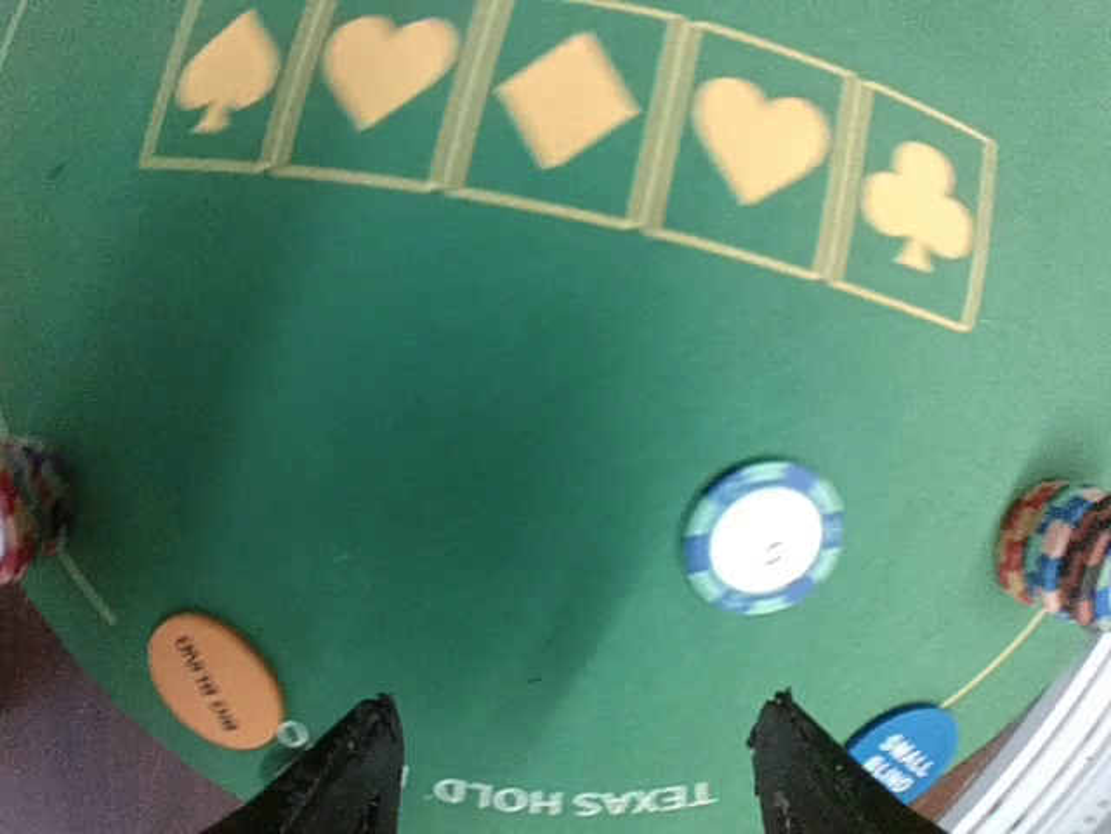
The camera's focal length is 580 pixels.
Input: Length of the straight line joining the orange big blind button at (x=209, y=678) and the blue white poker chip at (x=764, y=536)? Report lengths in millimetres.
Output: 165 millimeters
